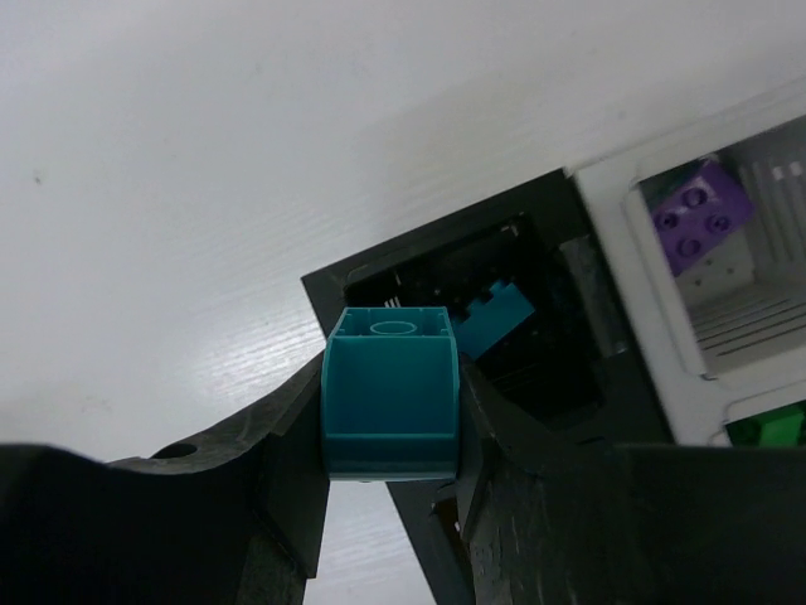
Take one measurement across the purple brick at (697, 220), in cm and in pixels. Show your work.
Real size: about 3.2 cm
Edge pixels: (672, 194), (718, 242)
Apparent size = sqrt((718 - 672)^2 + (242 - 194)^2) = 66 px
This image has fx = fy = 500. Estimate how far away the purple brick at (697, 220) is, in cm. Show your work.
Depth = focal length * real size / apparent size = 500 * 3.2 / 66 = 24.2 cm
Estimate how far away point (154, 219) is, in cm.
33.9
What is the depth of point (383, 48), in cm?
30.5
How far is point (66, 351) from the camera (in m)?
0.358
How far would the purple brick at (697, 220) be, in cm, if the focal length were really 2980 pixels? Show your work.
Depth = focal length * real size / apparent size = 2980 * 3.2 / 66 = 144.5 cm
